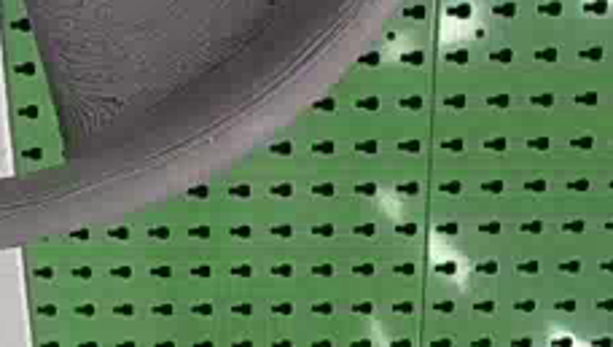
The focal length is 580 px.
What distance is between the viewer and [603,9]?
718 mm

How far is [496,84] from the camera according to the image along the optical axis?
71.0 centimetres

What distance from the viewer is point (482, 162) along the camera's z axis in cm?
71.9

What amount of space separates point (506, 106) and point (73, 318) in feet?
1.91

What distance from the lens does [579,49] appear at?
715 millimetres

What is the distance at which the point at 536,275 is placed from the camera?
742 millimetres

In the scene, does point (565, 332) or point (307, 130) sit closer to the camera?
point (307, 130)

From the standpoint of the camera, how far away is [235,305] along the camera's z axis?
0.71m

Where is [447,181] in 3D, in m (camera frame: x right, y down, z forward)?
(0.164, 0.011, 0.718)

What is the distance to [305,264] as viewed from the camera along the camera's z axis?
0.71 metres

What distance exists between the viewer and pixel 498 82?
0.71 m

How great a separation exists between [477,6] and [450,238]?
0.27 metres

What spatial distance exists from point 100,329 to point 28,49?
351mm

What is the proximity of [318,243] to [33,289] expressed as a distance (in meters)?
0.36

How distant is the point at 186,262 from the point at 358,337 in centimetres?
23.5

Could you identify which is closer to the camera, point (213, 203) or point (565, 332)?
point (213, 203)

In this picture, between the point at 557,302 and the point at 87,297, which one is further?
the point at 557,302

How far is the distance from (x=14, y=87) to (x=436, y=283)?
0.56m

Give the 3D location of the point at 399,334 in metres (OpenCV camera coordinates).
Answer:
(0.114, 0.202, 0.734)

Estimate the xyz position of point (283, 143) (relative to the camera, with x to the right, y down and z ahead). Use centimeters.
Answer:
(-2.9, -3.4, 69.7)

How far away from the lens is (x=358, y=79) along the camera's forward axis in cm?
69.3
